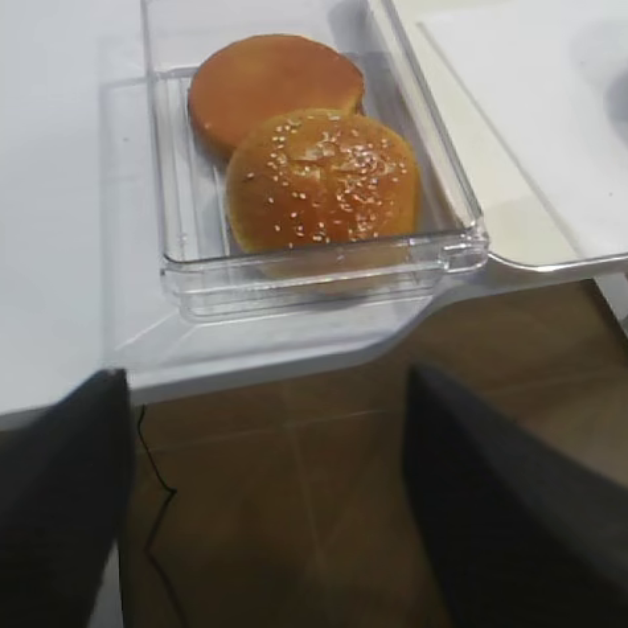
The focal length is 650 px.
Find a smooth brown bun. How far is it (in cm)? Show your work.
Position in the image: (261, 78)
Opposite edges: (190, 115), (345, 58)
Size in pixels = √((345 - 190)² + (115 - 58)²) = 165 px
True size ≈ 9.4 cm
Depth = focal length × true size / size in pixels = 650 × 9.4 / 165 = 37.0 cm
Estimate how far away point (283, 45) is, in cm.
37.3
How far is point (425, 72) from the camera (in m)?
0.392
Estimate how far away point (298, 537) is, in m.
1.027
